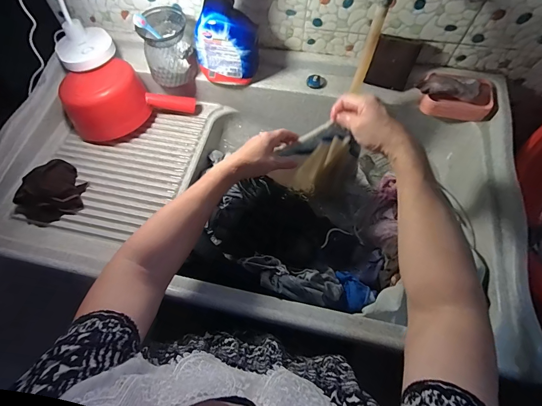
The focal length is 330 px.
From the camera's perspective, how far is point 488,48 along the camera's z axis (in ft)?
2.189

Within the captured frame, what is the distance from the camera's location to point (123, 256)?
38.7cm

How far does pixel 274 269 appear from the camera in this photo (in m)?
0.536

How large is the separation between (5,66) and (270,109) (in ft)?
1.772

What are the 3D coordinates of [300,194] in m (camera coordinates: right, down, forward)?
(0.067, -0.020, 0.760)

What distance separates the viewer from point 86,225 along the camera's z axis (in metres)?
0.614

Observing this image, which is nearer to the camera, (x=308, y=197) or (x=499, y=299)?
(x=499, y=299)

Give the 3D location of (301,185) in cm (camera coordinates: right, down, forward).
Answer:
(6.8, -3.9, 74.5)

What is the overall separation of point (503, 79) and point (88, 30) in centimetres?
89.3

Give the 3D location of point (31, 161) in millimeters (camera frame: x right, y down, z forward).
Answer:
(-523, -91, 673)

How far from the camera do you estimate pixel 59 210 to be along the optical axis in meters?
0.599

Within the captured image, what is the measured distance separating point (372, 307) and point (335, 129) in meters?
0.295

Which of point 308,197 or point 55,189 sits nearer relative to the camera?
point 55,189

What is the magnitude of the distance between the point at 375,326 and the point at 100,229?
514 millimetres

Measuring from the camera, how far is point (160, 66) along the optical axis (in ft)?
2.223

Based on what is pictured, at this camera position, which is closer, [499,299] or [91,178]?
[499,299]

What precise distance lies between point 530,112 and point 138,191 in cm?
92.2

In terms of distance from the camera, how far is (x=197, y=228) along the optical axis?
461 millimetres

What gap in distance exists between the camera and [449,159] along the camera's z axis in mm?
754

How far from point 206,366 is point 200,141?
0.512 m

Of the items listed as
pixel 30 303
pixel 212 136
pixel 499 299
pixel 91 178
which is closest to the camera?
pixel 499 299

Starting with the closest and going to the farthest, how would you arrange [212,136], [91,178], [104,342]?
[104,342] < [91,178] < [212,136]

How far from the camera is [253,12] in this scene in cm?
67.7
